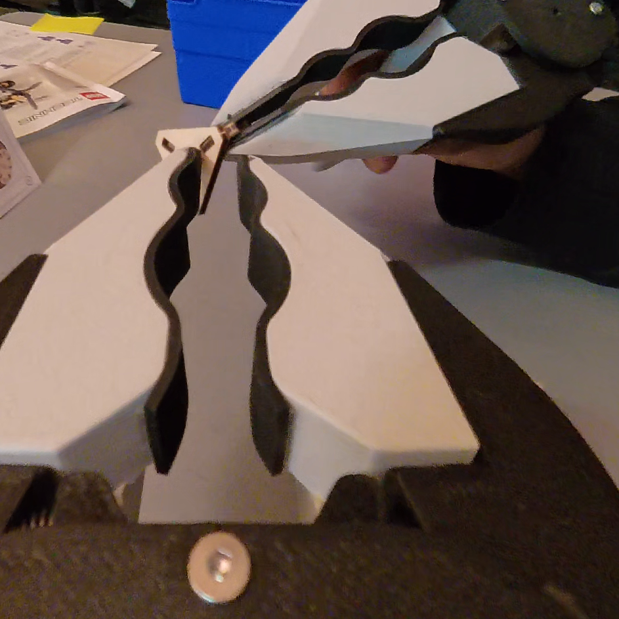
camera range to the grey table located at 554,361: 284 mm
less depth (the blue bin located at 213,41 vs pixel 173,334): pixel 173,334
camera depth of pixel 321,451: 75 mm
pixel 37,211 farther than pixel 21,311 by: 233 mm
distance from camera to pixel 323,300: 89 mm
